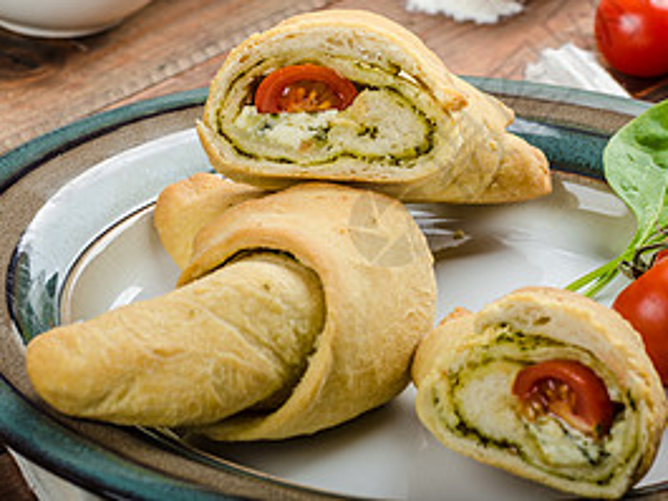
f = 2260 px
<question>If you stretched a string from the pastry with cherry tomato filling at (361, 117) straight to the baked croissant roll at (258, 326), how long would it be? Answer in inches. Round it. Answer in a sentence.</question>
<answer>The estimated distance from the baked croissant roll at (258, 326) to the pastry with cherry tomato filling at (361, 117) is 3in.</answer>
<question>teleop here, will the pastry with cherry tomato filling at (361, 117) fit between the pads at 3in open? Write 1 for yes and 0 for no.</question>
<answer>1</answer>
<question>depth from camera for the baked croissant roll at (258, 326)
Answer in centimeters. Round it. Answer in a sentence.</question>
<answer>From the lens, the baked croissant roll at (258, 326) is about 52cm away.</answer>
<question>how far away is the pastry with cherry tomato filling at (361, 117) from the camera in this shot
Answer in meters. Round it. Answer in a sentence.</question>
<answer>The pastry with cherry tomato filling at (361, 117) sits 0.57m from the camera.</answer>
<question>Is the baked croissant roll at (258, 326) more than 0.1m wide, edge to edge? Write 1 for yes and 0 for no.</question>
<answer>0</answer>
